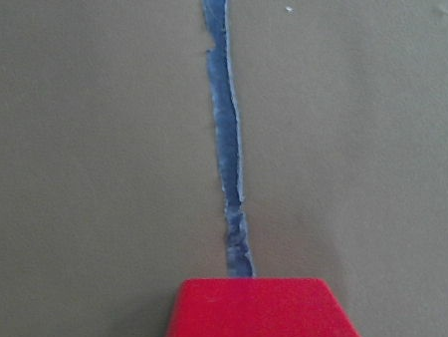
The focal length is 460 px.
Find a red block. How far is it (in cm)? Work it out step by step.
Position in the image: (236, 313)
Endpoints: (172, 314), (345, 314)
Apparent span = 345 − 172 = 173 px
Real span ≈ 4.8 cm
Distance = focal length × real span ÷ apparent span = 460 × 4.8 ÷ 173 = 12.8 cm
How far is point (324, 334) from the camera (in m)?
0.12
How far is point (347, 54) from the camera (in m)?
0.17
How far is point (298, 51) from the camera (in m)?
0.17
